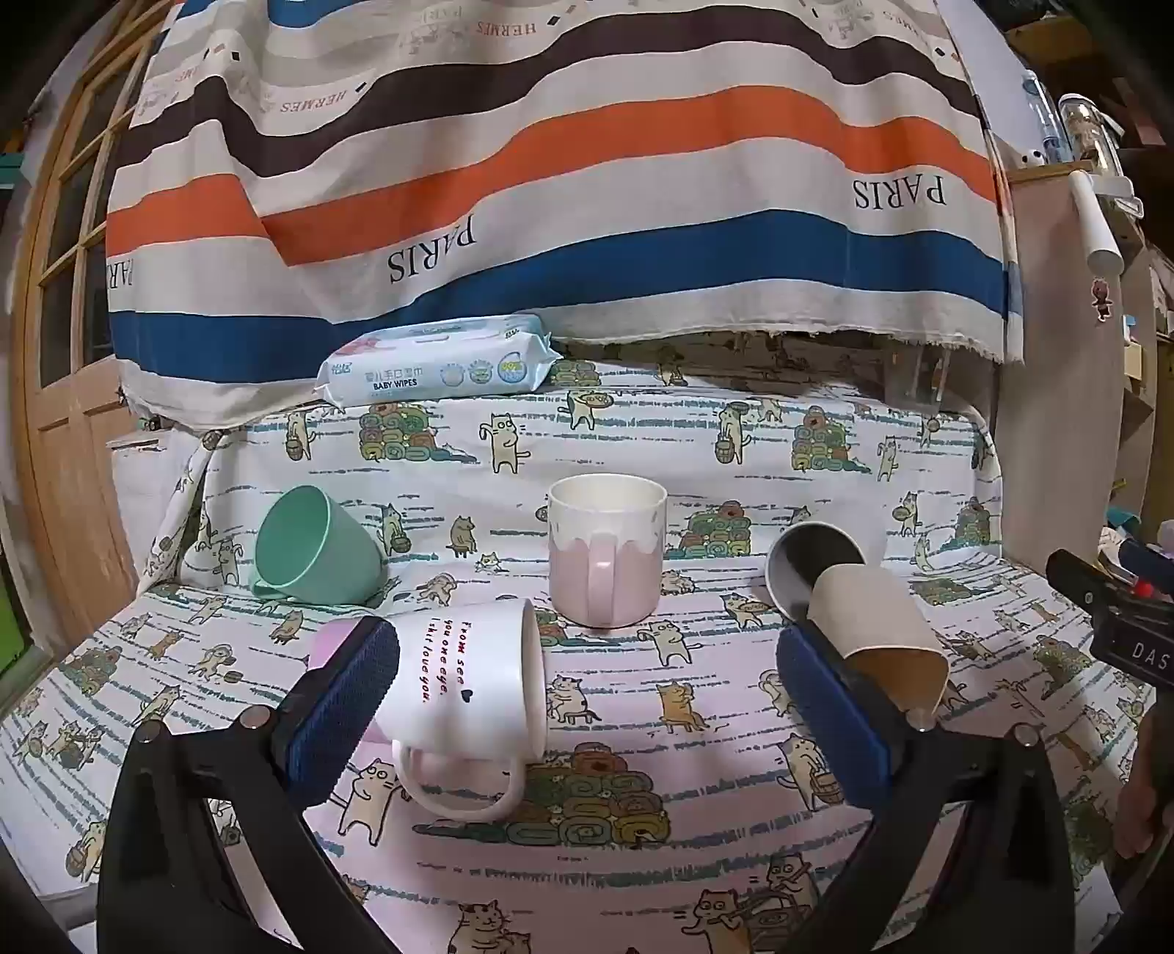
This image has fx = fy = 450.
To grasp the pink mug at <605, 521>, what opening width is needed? roughly 7.7cm
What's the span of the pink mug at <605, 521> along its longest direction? roughly 11.7cm
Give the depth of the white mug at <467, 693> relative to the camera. roughly 16.2cm
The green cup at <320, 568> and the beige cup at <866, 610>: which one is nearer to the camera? the beige cup
